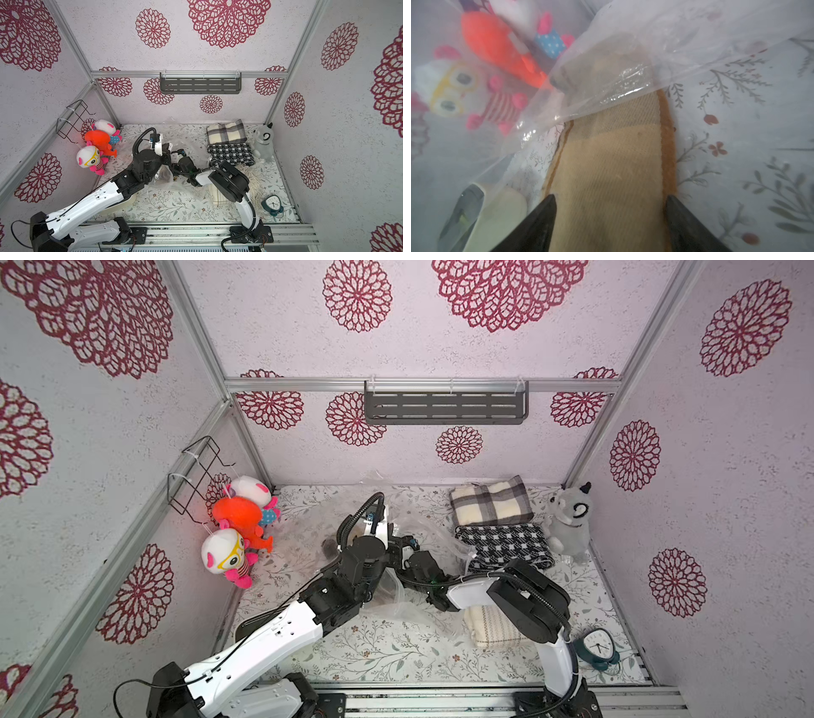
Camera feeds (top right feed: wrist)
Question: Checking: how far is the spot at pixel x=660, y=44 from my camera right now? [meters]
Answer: 0.228m

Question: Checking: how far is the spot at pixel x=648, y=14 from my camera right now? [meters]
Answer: 0.297m

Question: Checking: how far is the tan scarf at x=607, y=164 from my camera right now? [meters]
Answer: 0.132m

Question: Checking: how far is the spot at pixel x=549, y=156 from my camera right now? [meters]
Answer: 0.289m

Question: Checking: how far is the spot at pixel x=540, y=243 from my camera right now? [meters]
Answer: 0.079m

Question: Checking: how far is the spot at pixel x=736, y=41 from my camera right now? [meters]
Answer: 0.154m

